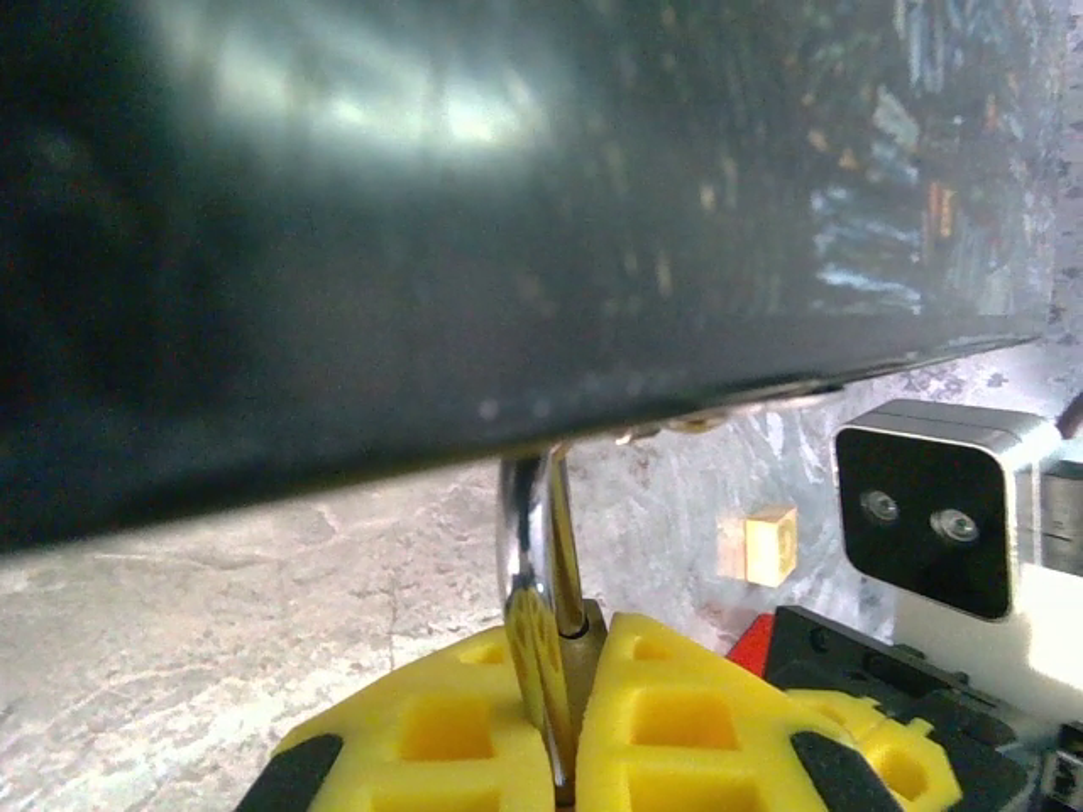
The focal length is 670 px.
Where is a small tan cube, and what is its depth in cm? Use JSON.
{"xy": [772, 528], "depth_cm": 29.8}
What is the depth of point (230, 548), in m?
0.110
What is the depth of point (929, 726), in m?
0.136
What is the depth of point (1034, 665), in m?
0.143
